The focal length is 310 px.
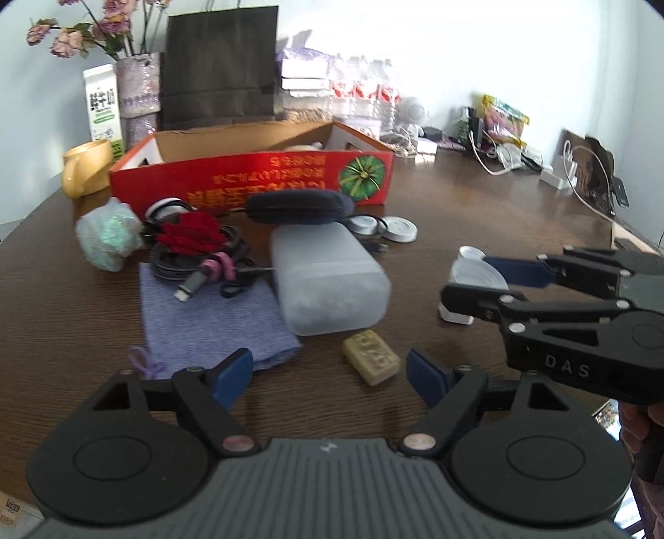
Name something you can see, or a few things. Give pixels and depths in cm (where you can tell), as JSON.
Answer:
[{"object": "coiled cable", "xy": [194, 263]}, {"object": "red cardboard box", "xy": [249, 182], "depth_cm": 31.3}, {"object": "red fabric flower", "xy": [190, 234], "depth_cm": 22.6}, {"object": "frosted plastic box", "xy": [328, 277], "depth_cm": 17.6}, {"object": "small tan block", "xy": [371, 360], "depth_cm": 17.4}, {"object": "blue-grey cloth pouch", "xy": [208, 319], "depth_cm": 19.6}]

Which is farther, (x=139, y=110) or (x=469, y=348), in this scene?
(x=139, y=110)

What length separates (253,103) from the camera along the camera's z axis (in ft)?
1.920

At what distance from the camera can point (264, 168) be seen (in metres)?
0.308

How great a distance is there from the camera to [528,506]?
0.112 feet

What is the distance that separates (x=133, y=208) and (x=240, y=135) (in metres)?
0.261

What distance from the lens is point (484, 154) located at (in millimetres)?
740

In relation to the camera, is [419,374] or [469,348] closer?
[419,374]

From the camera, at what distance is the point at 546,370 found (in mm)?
100

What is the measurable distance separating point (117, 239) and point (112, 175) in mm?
98

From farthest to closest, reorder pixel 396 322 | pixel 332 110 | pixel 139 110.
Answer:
pixel 332 110, pixel 139 110, pixel 396 322

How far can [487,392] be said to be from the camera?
88 mm

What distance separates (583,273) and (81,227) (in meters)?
0.382

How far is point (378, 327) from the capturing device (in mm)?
213

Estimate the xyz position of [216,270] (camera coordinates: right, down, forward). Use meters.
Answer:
(-0.083, -0.005, 0.216)

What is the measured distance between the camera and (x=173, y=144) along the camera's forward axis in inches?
17.52

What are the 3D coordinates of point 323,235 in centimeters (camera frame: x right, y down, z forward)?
(-0.4, -2.9, 21.7)

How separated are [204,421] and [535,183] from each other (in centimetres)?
82.4
